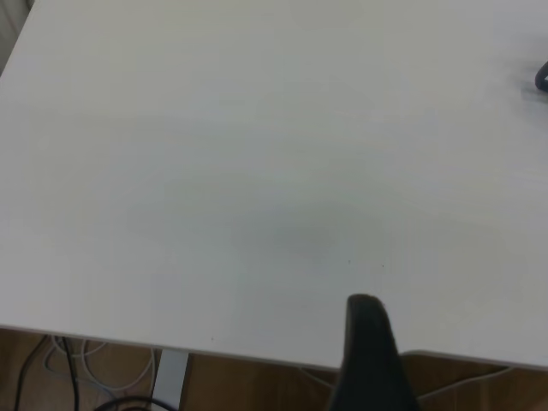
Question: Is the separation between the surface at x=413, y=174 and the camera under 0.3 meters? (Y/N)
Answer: N

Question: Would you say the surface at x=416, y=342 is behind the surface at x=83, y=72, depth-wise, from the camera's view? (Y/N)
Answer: N

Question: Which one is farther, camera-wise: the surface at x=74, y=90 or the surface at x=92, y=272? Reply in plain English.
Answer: Checking the surface at x=74, y=90 against the surface at x=92, y=272, the farther from the camera turns out to be the surface at x=74, y=90.

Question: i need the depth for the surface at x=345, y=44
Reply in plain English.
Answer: As far as I can tell, the surface at x=345, y=44 is 0.593 meters from the camera.

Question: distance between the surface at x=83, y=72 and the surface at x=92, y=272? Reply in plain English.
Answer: The direct distance between the surface at x=83, y=72 and the surface at x=92, y=272 works out to 0.228 meters.

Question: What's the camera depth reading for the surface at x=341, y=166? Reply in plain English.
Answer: Along the camera's viewing axis, the surface at x=341, y=166 is 0.524 meters out.

